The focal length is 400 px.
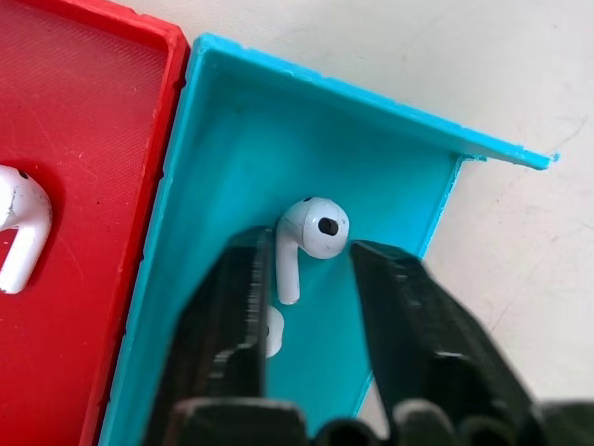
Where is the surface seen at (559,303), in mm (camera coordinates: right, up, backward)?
(87, -27, -133)

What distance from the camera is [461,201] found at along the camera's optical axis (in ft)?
0.38

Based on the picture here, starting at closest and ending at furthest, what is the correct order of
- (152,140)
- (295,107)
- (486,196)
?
(152,140) → (295,107) → (486,196)

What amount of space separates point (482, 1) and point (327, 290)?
86mm

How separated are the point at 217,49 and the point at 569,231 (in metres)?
0.12

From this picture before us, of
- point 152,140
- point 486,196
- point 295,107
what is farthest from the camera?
point 486,196

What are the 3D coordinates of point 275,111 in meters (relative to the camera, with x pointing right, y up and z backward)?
(-0.005, 0.026, -0.093)

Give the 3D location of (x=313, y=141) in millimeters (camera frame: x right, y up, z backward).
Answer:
(4, 20, -98)

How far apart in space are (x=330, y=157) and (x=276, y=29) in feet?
0.11

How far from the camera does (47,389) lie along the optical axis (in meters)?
0.11

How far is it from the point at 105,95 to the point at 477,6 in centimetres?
9.4

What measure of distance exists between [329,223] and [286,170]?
1.7 cm

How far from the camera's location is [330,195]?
0.11 metres

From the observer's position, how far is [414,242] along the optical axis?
0.11m

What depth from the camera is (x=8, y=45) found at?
3.28 inches

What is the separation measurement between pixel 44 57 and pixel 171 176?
4.5 cm

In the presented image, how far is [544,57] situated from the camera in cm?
10.8

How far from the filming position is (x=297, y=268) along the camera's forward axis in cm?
10.3

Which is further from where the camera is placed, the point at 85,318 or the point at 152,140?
the point at 85,318

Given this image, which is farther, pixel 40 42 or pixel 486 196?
pixel 486 196

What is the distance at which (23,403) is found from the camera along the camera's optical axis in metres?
0.11

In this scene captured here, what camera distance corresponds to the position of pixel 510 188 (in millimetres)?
117
